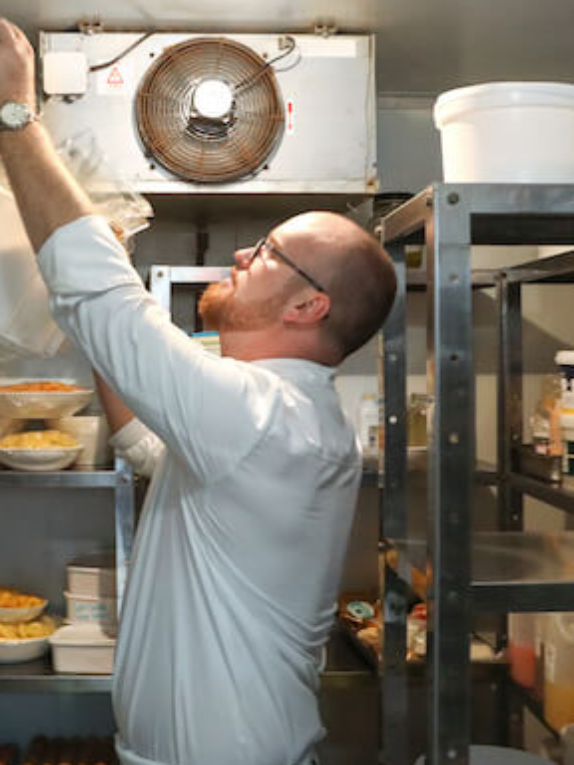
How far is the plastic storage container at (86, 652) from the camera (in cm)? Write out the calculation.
Opposite edges: (50, 649), (115, 649)
Actual size: about 18.7 cm
Size in pixels = 115 - 50 = 65 px
Focal length: about 930 px
Depth = focal length * actual size / size in pixels = 930 * 18.7 / 65 = 267.6 cm
